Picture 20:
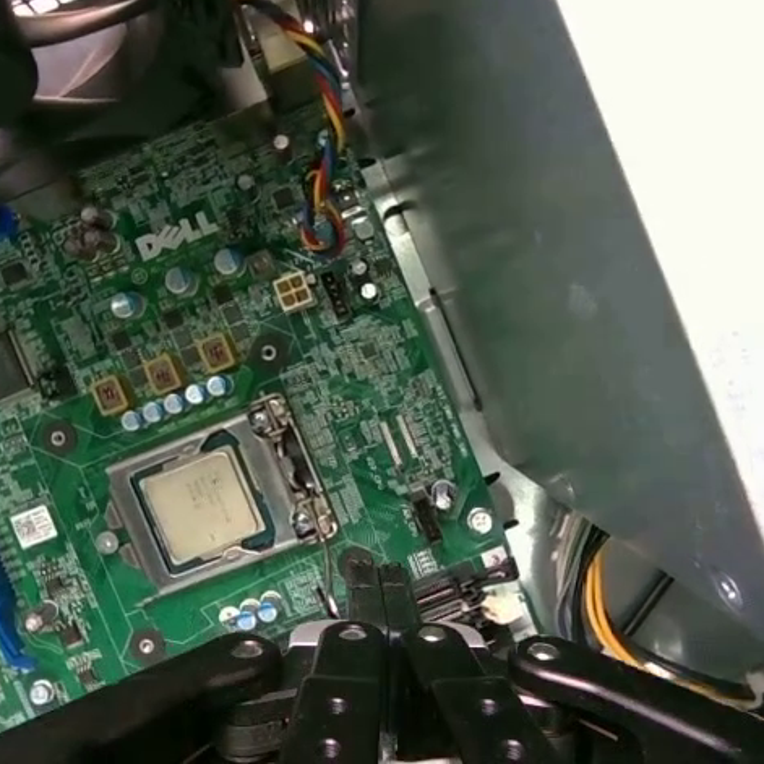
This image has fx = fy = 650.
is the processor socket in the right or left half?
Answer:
left
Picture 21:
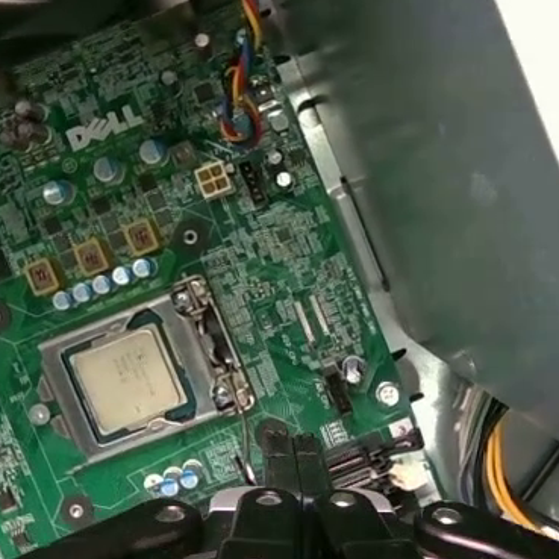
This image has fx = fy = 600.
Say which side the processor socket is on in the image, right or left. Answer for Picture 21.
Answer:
left
